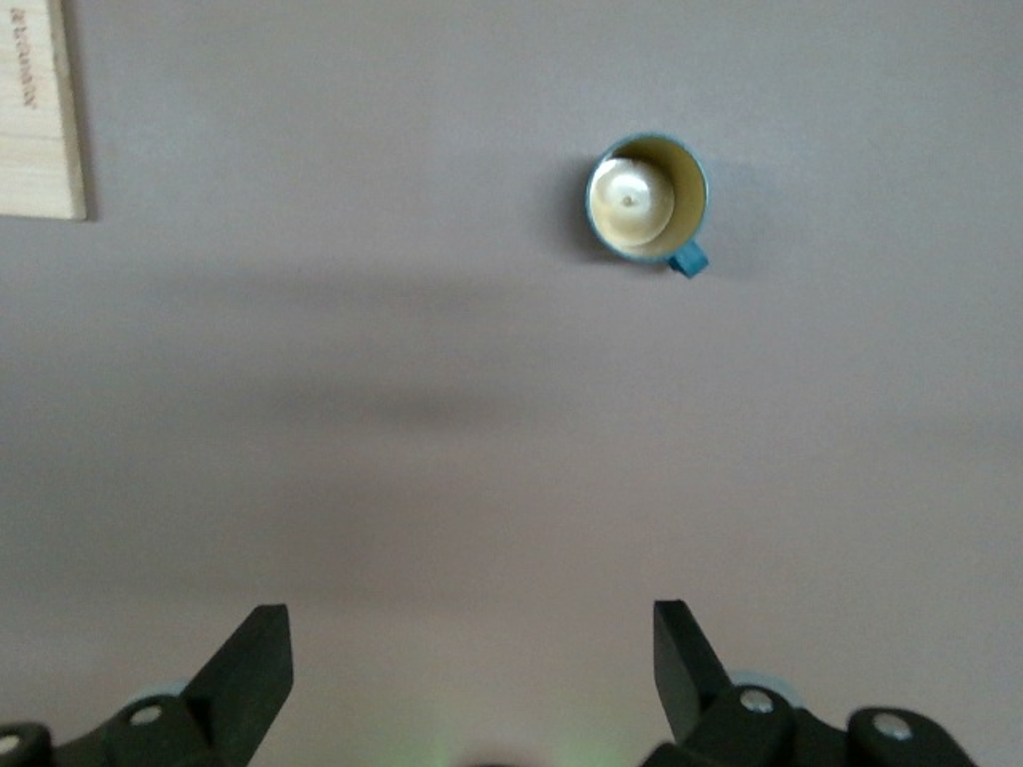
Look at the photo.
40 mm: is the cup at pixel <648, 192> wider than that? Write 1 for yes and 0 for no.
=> 1
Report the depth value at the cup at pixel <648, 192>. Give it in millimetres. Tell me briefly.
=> Close to 500 mm.
